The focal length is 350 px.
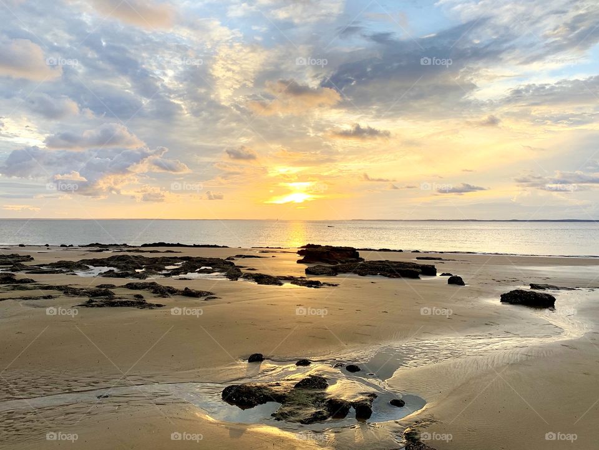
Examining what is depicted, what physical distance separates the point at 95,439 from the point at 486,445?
5982 millimetres

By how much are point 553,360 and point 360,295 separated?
939 cm

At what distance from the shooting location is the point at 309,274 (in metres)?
26.3

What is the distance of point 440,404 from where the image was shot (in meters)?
6.80

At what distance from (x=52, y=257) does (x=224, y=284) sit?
27589mm

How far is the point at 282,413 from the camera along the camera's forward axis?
20.3 feet

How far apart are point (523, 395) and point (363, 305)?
8417 mm

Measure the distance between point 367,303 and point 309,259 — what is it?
18.6 m

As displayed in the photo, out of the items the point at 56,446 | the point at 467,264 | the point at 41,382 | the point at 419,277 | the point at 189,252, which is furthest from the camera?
the point at 189,252

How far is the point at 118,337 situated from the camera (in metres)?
10.2

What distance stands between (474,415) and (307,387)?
3091mm

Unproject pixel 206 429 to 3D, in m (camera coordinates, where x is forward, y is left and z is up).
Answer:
(5.71, 1.50, -3.30)

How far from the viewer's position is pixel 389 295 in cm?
1817

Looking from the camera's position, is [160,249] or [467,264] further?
[160,249]

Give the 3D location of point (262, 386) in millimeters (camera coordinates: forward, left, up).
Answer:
(7180, 755, -3280)

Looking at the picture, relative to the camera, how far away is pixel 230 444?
531 cm

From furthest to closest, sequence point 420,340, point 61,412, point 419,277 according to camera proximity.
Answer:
point 419,277 → point 420,340 → point 61,412

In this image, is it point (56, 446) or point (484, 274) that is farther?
point (484, 274)

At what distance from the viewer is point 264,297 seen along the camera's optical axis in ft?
54.7

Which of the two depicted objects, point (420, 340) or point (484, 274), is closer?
point (420, 340)

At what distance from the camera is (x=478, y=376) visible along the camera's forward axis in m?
8.08

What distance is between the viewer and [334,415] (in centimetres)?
616

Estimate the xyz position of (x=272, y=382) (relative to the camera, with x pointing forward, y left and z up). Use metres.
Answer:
(7.46, 0.56, -3.33)
